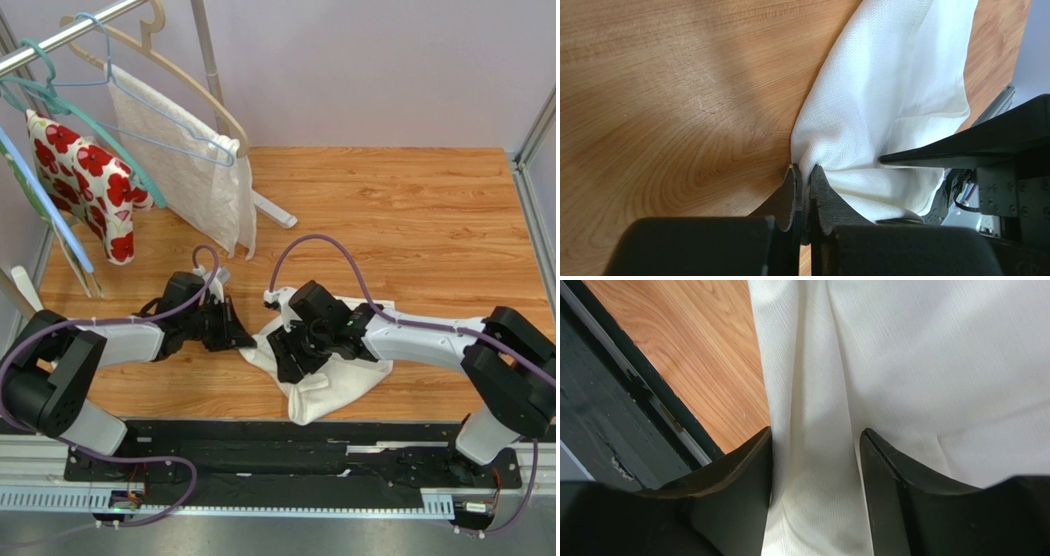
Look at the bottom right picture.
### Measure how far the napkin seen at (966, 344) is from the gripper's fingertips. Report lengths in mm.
About 84 millimeters

